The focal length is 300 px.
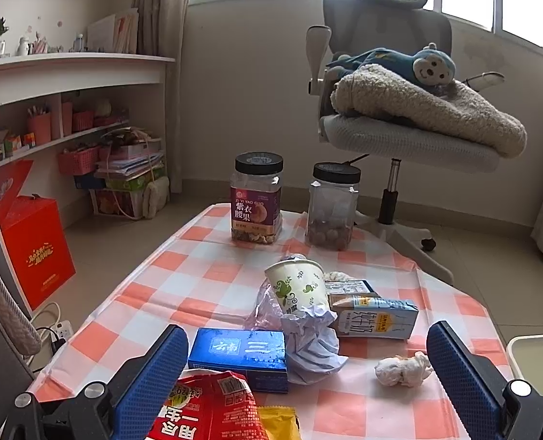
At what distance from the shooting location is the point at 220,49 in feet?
4.231

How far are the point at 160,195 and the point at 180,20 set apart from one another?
875mm

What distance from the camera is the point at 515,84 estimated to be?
3.264 feet

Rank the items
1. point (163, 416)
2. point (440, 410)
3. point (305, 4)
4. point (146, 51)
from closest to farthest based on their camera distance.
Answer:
point (163, 416), point (440, 410), point (305, 4), point (146, 51)

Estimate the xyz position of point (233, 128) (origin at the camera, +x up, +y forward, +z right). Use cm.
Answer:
(45.6, 143.3, -19.7)

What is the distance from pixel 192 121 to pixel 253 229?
1.080 metres

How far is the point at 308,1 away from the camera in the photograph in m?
1.120

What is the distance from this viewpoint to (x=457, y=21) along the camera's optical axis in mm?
975

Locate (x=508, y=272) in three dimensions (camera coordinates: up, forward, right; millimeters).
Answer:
(-207, 954, 1001)

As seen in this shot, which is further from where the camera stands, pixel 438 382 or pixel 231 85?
pixel 231 85

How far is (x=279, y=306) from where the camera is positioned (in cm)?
34.4

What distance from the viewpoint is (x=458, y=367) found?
0.073 metres

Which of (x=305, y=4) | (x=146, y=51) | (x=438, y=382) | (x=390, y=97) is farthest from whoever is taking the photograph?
(x=146, y=51)

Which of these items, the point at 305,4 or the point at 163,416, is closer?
the point at 163,416

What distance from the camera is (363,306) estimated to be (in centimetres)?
34.7

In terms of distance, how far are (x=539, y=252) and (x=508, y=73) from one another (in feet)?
3.209

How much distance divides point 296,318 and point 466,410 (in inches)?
9.24

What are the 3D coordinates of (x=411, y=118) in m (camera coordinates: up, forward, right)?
(0.241, 0.603, 0.313)

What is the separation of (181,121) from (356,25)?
38.17 inches

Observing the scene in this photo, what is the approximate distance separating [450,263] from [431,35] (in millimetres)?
932

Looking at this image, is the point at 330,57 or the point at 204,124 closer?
the point at 330,57

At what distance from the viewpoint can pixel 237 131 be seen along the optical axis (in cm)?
143.4

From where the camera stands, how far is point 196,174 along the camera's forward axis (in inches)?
61.72
